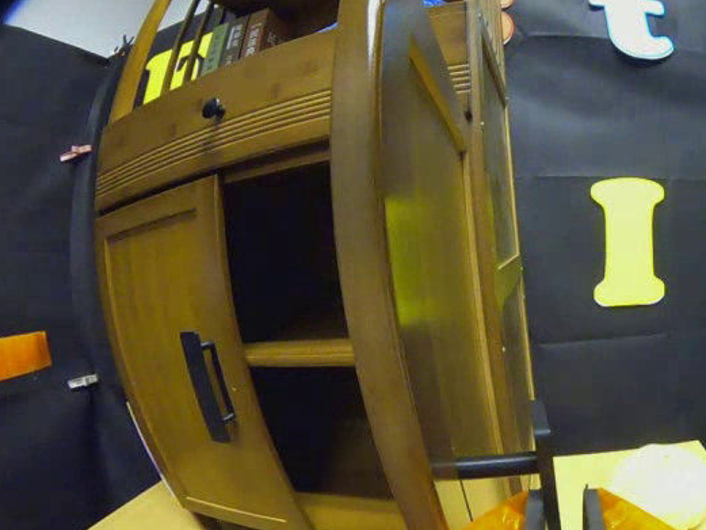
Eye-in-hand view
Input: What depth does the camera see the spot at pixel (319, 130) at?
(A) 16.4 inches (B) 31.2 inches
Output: A
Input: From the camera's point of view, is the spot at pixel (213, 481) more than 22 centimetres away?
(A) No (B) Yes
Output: B
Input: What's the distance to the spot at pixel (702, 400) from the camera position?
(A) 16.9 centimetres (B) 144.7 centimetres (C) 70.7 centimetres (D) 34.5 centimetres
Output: C
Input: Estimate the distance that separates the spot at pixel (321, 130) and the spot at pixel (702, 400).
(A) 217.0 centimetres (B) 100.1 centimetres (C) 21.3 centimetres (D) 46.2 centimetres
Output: B
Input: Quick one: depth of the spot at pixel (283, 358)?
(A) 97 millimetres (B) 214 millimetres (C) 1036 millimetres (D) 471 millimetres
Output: D
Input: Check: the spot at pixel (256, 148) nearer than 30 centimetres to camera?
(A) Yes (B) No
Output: B
